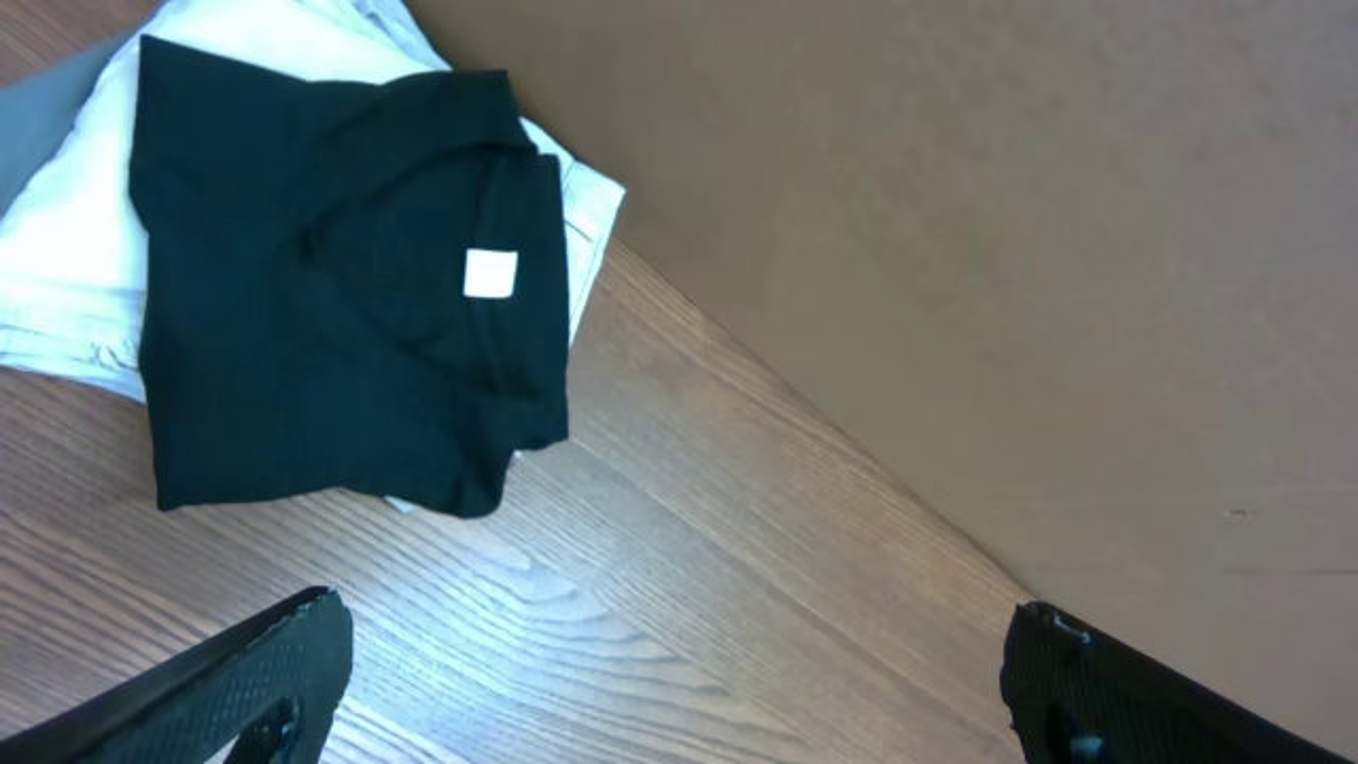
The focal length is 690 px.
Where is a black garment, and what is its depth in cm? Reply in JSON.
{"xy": [336, 374], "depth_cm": 35.0}
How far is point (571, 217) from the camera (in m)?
0.46
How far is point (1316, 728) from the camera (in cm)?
69.6
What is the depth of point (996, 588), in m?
0.71
